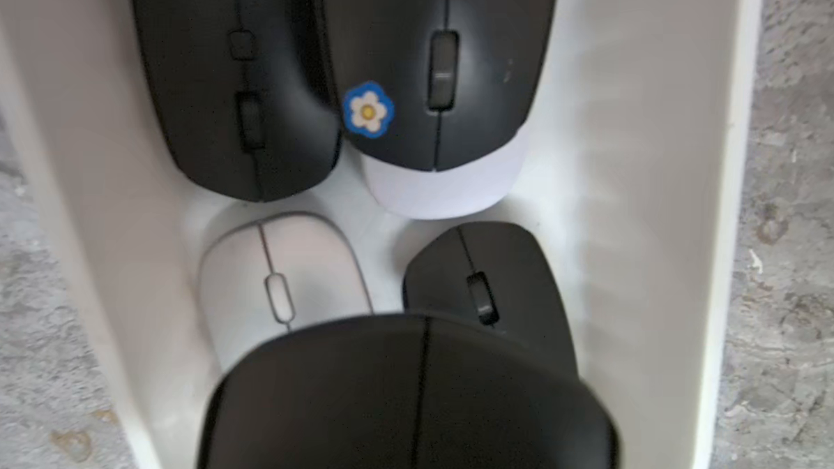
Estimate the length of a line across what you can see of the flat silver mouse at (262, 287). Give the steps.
True span ≈ 5.5 cm
Opposite edges: (200, 313), (352, 250)
Apparent span = √((352 - 200)² + (313 - 250)²) = 165 px
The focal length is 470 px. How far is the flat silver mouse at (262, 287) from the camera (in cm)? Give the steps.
Depth = focal length · true span / apparent span = 470 · 5.5 / 165 = 15.7 cm
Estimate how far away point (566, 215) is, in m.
0.174
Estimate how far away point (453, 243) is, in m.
0.168
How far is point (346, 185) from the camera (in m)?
0.164
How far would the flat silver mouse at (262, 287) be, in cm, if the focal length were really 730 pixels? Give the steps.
Depth = focal length · true span / apparent span = 730 · 5.5 / 165 = 24.3 cm
